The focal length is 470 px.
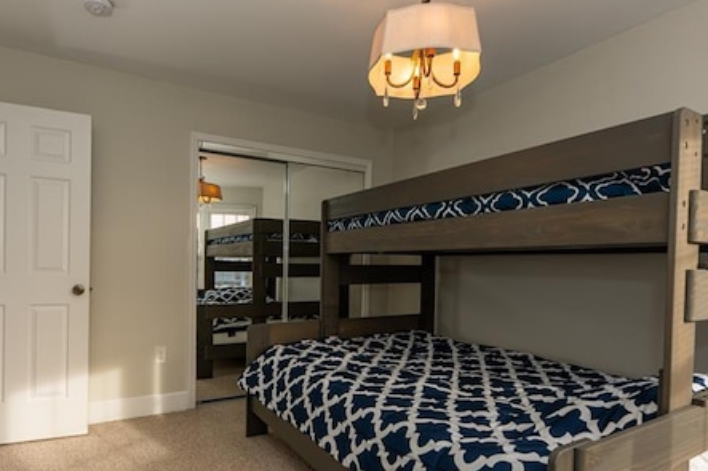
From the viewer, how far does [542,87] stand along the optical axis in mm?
2934

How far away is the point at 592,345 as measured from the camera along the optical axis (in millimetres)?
2544

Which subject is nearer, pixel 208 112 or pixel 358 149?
pixel 208 112

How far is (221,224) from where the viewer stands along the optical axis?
11.3 ft

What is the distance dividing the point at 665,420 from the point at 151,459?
2268mm

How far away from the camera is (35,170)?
256 centimetres

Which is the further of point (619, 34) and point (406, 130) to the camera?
point (406, 130)

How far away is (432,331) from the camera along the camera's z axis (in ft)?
11.0

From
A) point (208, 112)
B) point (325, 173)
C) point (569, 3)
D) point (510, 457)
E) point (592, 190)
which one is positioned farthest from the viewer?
point (325, 173)

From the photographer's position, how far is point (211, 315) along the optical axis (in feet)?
11.0

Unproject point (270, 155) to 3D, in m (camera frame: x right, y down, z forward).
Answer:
(-0.64, -0.60, 3.59)

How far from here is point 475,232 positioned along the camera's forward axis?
1.84m

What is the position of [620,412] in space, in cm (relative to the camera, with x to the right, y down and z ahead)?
(80, 54, 141)

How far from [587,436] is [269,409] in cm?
154

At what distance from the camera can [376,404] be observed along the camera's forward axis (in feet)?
5.60

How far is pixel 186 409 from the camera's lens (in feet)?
10.1

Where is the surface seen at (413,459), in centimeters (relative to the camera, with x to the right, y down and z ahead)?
(18, 69, 140)

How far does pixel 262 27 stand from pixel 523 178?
1588 millimetres

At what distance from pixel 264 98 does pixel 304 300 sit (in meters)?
1.61

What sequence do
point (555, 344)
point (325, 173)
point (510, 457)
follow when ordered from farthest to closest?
1. point (325, 173)
2. point (555, 344)
3. point (510, 457)

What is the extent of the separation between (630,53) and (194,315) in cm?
300

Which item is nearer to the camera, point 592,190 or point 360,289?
point 592,190

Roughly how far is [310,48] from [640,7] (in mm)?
1607
